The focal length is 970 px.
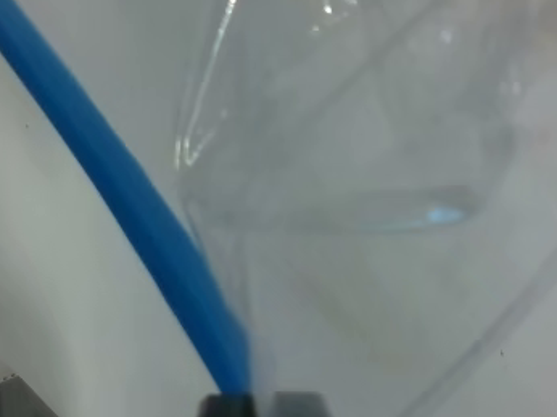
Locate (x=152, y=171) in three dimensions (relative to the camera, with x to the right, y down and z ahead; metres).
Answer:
(-0.054, -0.016, 0.412)

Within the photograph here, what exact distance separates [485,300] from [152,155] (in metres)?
0.173

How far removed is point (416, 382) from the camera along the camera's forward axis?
32.4 cm

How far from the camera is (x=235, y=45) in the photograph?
356 mm

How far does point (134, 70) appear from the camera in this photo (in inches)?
16.09

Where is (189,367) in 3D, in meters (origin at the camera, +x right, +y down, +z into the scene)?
(-0.040, 0.072, 0.434)

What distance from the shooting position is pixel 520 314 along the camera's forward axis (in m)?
0.283

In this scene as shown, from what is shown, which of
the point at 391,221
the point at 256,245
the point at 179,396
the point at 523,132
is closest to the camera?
the point at 523,132

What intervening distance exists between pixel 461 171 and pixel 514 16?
4.8cm

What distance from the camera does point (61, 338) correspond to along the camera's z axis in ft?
1.770

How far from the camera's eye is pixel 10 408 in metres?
2.442

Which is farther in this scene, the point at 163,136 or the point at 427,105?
the point at 163,136

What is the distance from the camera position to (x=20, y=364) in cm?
60.0

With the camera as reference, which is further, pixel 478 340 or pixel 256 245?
pixel 256 245

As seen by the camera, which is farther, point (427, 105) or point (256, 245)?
point (256, 245)

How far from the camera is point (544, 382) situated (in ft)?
0.917

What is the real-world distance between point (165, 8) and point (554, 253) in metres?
0.188

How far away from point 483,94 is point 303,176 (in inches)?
3.35

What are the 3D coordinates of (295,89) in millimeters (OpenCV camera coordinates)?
(6, -41, 338)

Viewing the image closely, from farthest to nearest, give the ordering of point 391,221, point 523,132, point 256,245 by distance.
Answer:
1. point 256,245
2. point 391,221
3. point 523,132

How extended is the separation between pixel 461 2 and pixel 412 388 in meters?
0.127

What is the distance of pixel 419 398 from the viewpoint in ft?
1.062

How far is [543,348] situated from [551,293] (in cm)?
1.7
